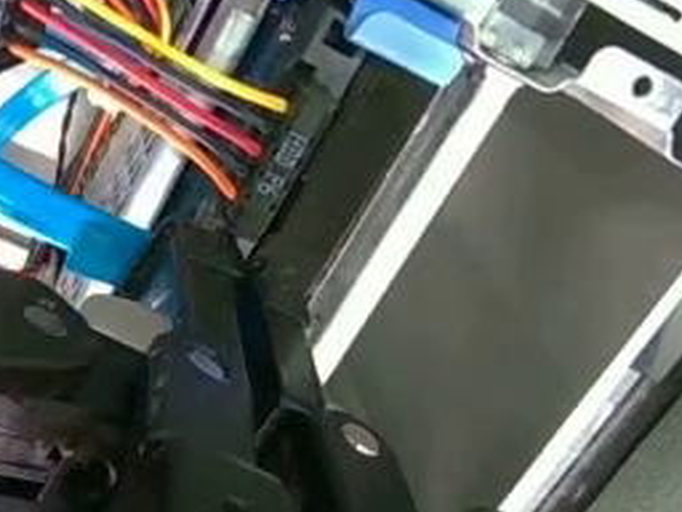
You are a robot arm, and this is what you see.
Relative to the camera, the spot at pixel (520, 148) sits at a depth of 0.284 m.
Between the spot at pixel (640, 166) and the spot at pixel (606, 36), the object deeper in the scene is the spot at pixel (640, 166).
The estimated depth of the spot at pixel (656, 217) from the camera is 0.209 m.
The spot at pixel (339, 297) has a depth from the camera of 0.181 m.
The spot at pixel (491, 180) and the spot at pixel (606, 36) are 0.125 m apart.
